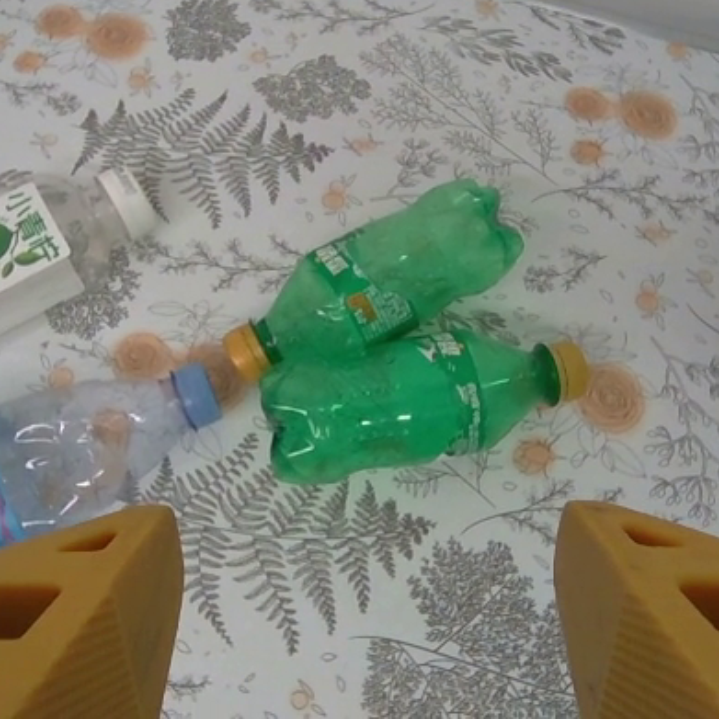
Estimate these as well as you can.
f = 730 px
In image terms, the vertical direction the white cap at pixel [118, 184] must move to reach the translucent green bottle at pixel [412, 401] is down.
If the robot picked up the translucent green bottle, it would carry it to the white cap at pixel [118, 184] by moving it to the left in the frame.
